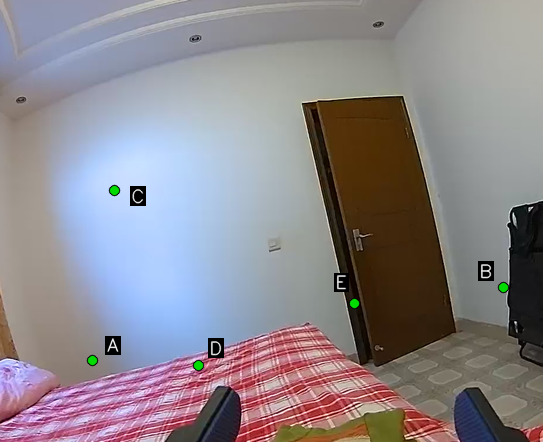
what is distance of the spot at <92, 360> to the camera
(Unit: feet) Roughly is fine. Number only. 7
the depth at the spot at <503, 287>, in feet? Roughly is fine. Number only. 7
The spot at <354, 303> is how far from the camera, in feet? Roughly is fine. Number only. 8
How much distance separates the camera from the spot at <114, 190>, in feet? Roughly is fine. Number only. 8
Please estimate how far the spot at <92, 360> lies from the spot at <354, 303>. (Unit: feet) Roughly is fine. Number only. 6
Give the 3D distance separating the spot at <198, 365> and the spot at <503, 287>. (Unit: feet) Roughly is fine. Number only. 6
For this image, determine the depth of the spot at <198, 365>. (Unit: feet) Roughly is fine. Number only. 4
